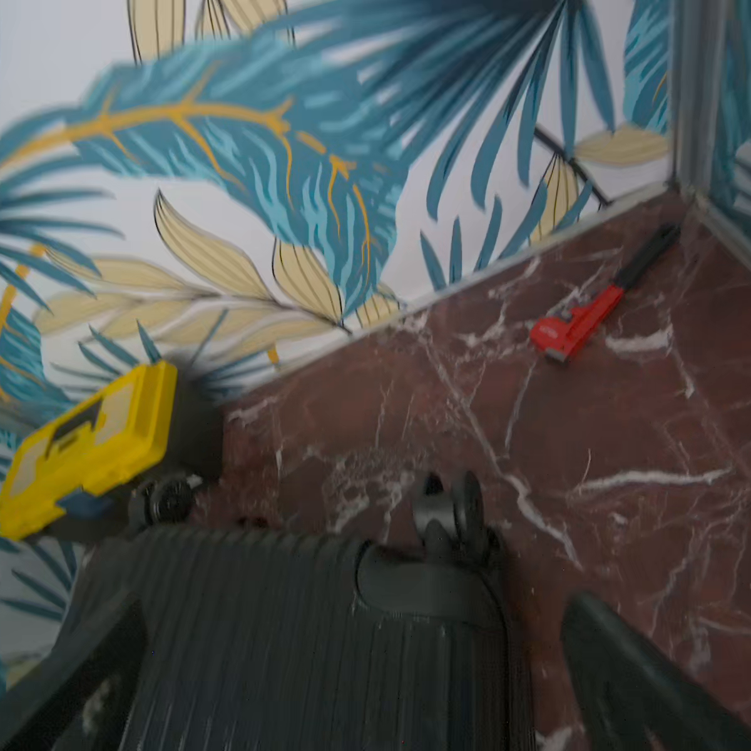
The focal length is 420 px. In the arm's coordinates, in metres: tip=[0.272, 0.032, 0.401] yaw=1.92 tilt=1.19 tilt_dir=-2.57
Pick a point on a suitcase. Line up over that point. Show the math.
Suitcase: pixel (259, 639)
Going straight down, the gripper lands at: (574, 702)
Error right in the picture ~ -0.165 m
Error up in the picture ~ 0.025 m
Picture right, in the arm's axes = (cos(yaw), sin(yaw)) = (cos(1.92), sin(1.92)) = (-0.342, 0.940)
Picture up, in the arm's axes = (-sin(yaw), cos(yaw)) = (-0.940, -0.342)
Move = error right * picture right + error up * picture up = -0.165 * (-0.342, 0.940) + 0.025 * (-0.940, -0.342) = (0.033, -0.164) m
New position = tip + move = (0.272, 0.032) + (0.033, -0.164) = (0.305, -0.132) m
Length of the move = sqrt(0.033**2 + (-0.164)**2) = 0.167 m
Lined up before the move (within 0.02 m)? 0.167 >= 0.02, so no
